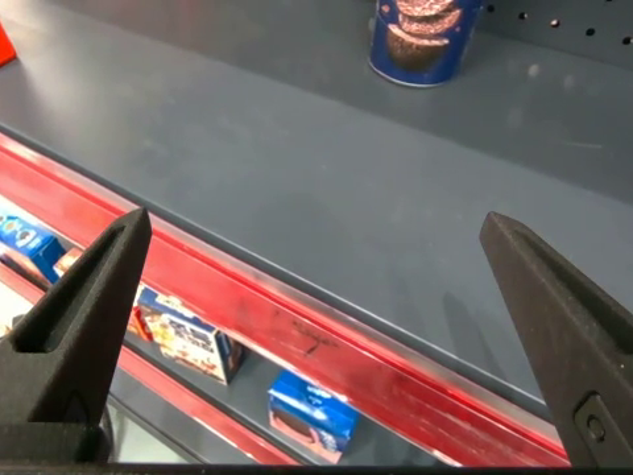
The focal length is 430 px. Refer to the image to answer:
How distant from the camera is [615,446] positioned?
0.252 feet

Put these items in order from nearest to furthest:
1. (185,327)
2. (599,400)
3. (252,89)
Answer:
(599,400)
(252,89)
(185,327)

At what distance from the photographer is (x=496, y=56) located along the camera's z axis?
30.4 centimetres

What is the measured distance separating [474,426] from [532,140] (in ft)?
0.542

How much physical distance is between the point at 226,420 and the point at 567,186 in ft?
1.294

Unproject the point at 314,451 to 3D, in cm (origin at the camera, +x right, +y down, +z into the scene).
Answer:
(-0.3, 21.8, 43.8)

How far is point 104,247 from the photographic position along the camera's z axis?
0.099m

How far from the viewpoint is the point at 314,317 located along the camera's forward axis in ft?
0.636

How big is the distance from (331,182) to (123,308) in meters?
0.153

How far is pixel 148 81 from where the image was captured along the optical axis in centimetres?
28.1

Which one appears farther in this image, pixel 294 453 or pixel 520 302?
pixel 294 453

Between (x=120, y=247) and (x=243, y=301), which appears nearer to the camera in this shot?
(x=120, y=247)

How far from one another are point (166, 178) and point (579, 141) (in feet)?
0.773

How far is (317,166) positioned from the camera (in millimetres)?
242

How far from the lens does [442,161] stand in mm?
245

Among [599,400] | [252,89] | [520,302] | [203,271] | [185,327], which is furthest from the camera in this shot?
[185,327]

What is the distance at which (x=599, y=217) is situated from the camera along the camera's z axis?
225mm

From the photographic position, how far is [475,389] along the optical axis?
175mm

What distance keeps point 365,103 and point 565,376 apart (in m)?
0.215

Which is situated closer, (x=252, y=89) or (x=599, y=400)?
(x=599, y=400)

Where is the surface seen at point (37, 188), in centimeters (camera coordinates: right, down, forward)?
(-16.5, -2.9, 24.2)

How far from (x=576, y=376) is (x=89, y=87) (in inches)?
11.92

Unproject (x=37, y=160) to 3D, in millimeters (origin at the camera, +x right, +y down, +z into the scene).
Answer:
(-162, -45, 238)
